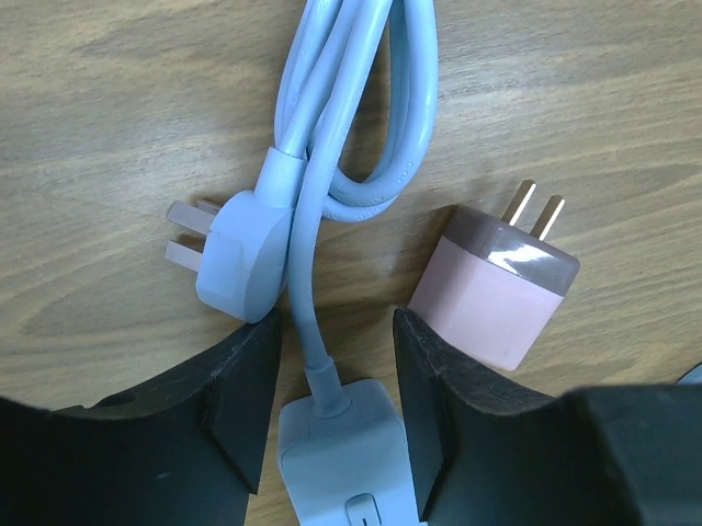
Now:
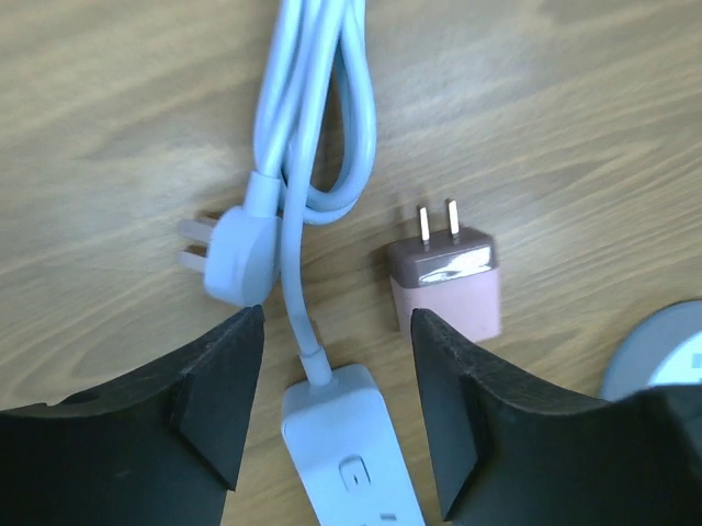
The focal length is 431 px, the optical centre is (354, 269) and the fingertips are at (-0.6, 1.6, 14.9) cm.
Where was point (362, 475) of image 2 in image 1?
[373, 518]
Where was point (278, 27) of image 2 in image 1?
out of view
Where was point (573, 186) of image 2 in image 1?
[662, 192]
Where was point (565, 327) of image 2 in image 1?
[620, 355]
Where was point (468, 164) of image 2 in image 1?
[552, 144]
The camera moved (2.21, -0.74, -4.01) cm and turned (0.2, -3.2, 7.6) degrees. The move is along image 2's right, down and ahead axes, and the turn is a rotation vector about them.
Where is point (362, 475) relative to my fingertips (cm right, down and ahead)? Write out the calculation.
Same point in image 1: (373, 518)
Lens distortion: small
Corrected for the turn = (373, 518) rotated by (-0.2, 3.2, -7.6) degrees = (430, 515)
Shift in x = 430 − 362 = 68 px
Pixels from centre = 430 − 354 = 76 px
Depth = (focal length × move right − pixels from centre × move ahead) ÷ shift = (431 × 2.21 − 76 × (-4.01)) ÷ 68 = (952.51 − (-304.76)) ÷ 68 = 1257.27 ÷ 68 = 18.5 cm
Right of the camera ≈ 0.4 cm
Down from the camera ≈ 9.0 cm
Offset = (right, down, depth) − fingertips = (0.4, 9.0, 18.5) − (-0.6, 1.6, 14.9) = (1.0, 7.4, 3.6) cm
Between the fingers? no
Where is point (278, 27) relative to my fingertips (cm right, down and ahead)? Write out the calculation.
Same point in image 1: out of view, so can't triangulate
Estimated depth ≈ 13.7 cm
Right of the camera = (x − centre x) × depth ÷ focal length = (278 − 354) × 13.7 ÷ 431 = -2.4 cm
Down from the camera = (y − centre y) × depth ÷ focal length = (27 − 269) × 13.7 ÷ 431 = -7.7 cm
Offset = (right, down, depth) − fingertips = (-2.4, -7.7, 13.7) − (-0.6, 1.6, 14.9) = (-1.8, -9.3, -1.2) cm
Between the fingers? no
